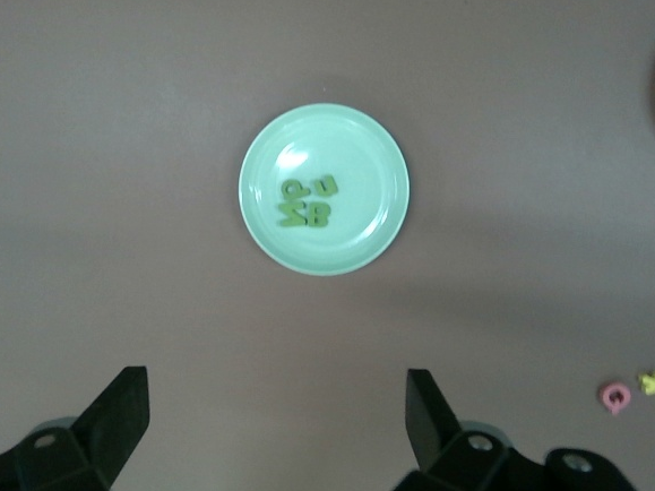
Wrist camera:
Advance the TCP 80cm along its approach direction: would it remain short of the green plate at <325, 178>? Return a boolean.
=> False
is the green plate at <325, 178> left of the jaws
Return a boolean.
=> False
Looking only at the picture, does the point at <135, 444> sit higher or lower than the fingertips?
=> Lower
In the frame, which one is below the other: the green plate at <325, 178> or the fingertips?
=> The fingertips
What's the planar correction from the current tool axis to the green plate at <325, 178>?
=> Right by 3.5cm; up by 8.9cm
